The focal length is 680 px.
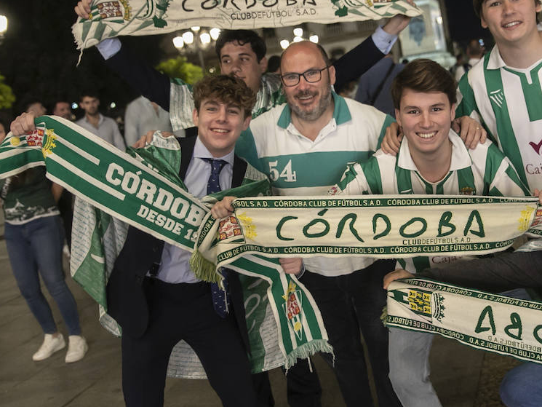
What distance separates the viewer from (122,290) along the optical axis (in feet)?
10.0

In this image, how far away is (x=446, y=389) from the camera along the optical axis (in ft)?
13.3

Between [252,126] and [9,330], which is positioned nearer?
[252,126]

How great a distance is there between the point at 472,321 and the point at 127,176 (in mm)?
1649

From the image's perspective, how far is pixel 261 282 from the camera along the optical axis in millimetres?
3444

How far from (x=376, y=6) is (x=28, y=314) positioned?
513 cm

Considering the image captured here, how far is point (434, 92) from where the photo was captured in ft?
9.52

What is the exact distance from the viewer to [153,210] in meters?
3.06

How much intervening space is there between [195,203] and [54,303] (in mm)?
5002

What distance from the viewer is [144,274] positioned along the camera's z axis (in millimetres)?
3015

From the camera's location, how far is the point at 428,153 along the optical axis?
302cm

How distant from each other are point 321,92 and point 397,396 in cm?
148

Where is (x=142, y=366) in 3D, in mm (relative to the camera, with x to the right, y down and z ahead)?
(-555, 711, 3034)

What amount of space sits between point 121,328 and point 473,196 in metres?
1.74

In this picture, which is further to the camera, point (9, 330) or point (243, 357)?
point (9, 330)

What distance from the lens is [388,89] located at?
5375mm

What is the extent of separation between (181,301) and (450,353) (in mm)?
2244

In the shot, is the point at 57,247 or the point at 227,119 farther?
the point at 57,247

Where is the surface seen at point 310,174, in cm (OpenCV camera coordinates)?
(20, -14, 338)

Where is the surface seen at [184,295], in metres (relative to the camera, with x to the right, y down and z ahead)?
(-0.39, 0.41, 3.11)

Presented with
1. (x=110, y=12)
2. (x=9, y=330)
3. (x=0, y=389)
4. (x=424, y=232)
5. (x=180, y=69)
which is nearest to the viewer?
(x=424, y=232)

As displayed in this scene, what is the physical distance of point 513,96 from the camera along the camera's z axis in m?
3.13

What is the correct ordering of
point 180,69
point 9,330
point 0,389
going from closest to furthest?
point 0,389
point 9,330
point 180,69
